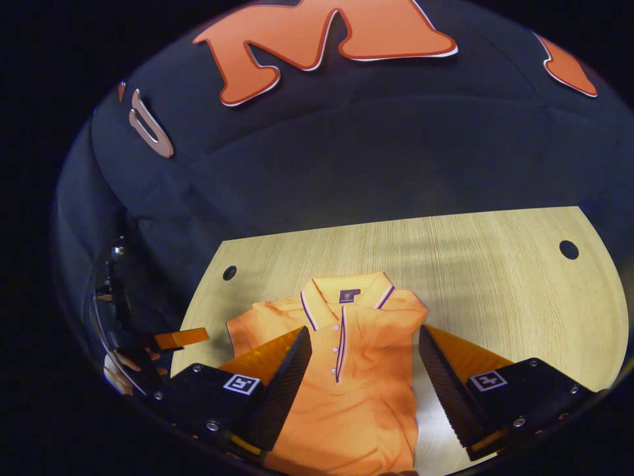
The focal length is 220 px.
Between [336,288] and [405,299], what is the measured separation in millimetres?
136

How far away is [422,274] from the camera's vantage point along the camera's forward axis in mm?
342

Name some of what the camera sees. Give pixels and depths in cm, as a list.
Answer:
- orange polo shirt (345, 383): 25.0 cm
- pale wooden table (496, 277): 26.2 cm

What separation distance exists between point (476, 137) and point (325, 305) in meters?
0.419

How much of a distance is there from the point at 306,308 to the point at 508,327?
35.9 centimetres

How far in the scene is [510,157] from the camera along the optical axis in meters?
0.224

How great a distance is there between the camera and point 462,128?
22.1 centimetres

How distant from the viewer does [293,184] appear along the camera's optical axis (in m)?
0.425

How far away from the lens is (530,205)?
0.976 feet

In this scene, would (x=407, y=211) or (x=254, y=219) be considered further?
(x=254, y=219)

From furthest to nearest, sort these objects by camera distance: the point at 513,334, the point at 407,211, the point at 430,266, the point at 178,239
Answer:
the point at 178,239 > the point at 407,211 > the point at 430,266 > the point at 513,334

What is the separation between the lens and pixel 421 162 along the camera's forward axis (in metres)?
0.308

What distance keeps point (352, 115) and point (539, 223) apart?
1.538 feet

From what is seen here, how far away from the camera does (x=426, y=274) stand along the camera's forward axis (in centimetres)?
33.9

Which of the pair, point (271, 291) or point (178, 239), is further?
point (178, 239)

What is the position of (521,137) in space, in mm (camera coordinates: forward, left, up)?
(178, -310, 194)

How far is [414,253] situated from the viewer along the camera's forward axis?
15.10 inches

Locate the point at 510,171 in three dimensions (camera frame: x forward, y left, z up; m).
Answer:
(0.250, -0.345, 0.148)
